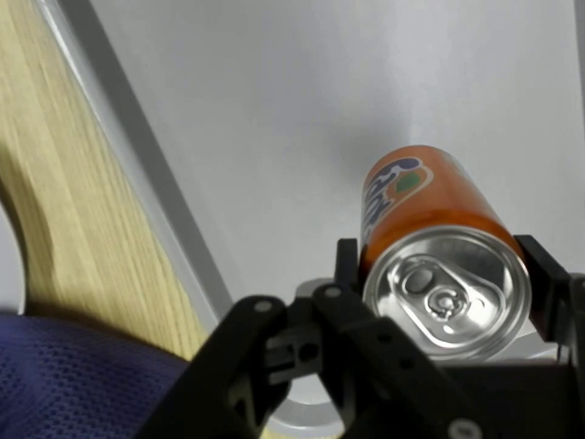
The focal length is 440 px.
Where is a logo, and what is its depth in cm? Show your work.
Pixel: (405, 175)
Opposite edges: (362, 216), (420, 160)
Size in pixels = sqrt((420 - 362)^2 + (216 - 160)^2) = 81 px
Actual size: about 3.4 cm
Distance from the camera = focal length * actual size / size in pixels = 440 * 3.4 / 81 = 18.5 cm
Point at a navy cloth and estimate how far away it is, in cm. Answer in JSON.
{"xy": [64, 381], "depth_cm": 27.0}
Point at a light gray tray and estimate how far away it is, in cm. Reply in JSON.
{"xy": [256, 95], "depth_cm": 26.5}
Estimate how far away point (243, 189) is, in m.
0.285
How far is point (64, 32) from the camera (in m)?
0.227
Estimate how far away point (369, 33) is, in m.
0.261
